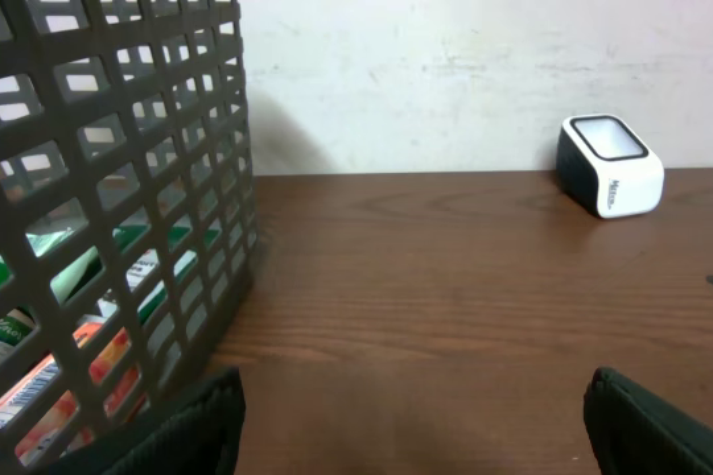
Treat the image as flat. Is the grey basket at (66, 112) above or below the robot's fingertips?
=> above
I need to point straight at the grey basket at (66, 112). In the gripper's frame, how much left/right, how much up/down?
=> left by 12.7 cm, up by 4.4 cm
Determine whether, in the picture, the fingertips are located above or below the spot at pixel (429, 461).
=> above
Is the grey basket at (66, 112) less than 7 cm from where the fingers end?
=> no
